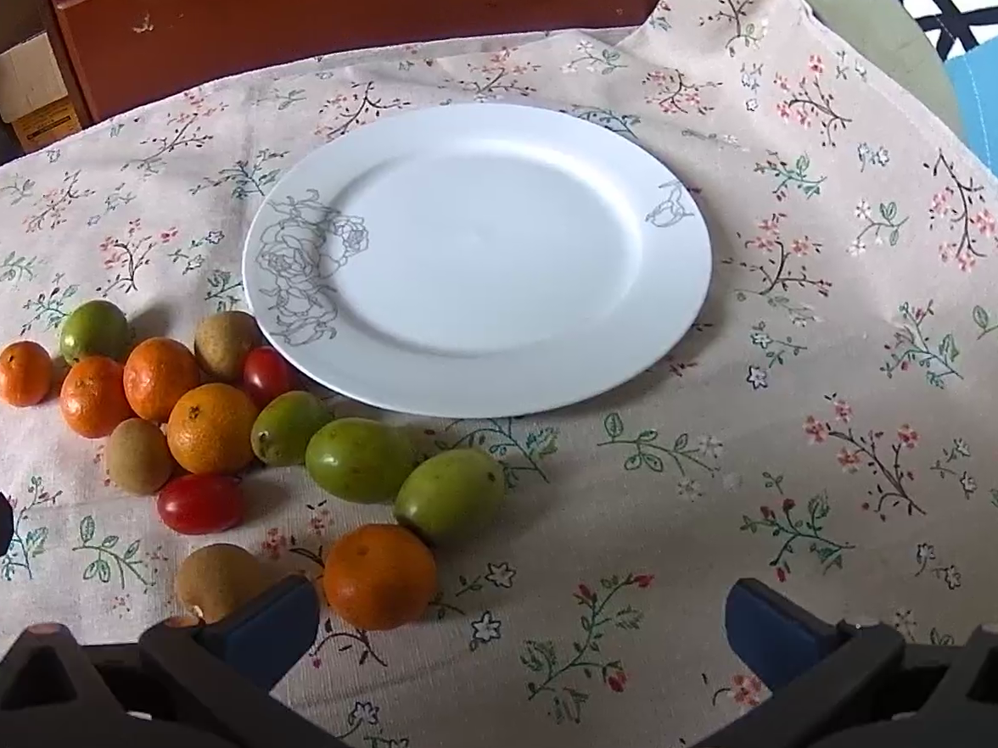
what sideways direction should the spotted green fruit near (287, 425) move in to be centred in the image horizontally?
Right
Would a robot that picked up the white plate near (452, 260) and carried it to the orange near (382, 570) need to move it farther from the camera or closer to the camera?
Closer
Keeping the white plate near (452, 260) where it is, which way must the spotted green fruit near (287, 425) be moved to reach it, right or left?
Right
Looking at the gripper camera image, is the oval green fruit near (358, 459) narrower than 6 cm? (yes/no)
Yes
The oval green fruit near (358, 459) needs to end up where the orange near (382, 570) is; how far left/right, up/down and forward/back should it go by the camera's axes?
Right by 1.2 cm / down by 3.1 cm / back by 2.2 cm
With the white plate near (452, 260) as the fixed target, is the orange near (382, 570) moved down or up in the image?
Up
